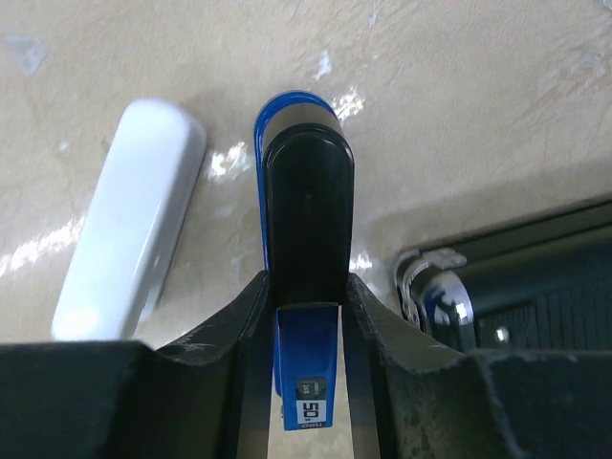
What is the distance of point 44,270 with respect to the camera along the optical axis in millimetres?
186

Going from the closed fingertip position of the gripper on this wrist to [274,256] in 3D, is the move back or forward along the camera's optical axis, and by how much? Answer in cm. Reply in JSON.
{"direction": "back", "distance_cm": 2.6}

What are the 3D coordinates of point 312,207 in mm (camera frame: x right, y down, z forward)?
(0, -9, 117)

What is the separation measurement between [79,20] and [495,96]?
0.654ft

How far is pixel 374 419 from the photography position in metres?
0.068

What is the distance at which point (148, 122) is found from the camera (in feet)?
0.462

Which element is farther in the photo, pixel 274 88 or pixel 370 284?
pixel 370 284

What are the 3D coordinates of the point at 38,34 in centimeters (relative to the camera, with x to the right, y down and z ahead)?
(-12.1, -8.8, 16.4)

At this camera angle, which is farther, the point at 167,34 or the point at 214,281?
the point at 214,281

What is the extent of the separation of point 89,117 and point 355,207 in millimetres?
134

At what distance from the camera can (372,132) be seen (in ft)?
0.616

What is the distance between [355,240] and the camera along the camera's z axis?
198 millimetres

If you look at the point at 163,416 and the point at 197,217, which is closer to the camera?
the point at 163,416

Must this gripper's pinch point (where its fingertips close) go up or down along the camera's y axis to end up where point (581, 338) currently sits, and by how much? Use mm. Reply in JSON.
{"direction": "down", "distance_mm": 25}

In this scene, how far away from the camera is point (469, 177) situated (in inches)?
7.76

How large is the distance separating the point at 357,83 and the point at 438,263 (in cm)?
9.4

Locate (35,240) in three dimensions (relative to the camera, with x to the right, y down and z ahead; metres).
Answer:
(-0.136, 0.002, 0.182)

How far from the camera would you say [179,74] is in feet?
0.568

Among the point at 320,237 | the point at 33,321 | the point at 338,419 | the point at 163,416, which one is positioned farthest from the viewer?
the point at 338,419

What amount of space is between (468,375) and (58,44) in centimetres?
20.8

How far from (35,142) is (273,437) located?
0.199 meters

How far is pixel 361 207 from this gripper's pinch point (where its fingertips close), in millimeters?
62

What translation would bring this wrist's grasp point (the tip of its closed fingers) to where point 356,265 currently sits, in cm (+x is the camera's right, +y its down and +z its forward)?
(2.4, -0.2, 5.2)

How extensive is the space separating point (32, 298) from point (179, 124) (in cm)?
12.6

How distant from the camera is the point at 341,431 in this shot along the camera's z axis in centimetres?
22.3

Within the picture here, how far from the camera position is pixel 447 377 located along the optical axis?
41mm

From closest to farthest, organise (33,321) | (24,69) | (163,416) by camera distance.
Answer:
(163,416) < (24,69) < (33,321)
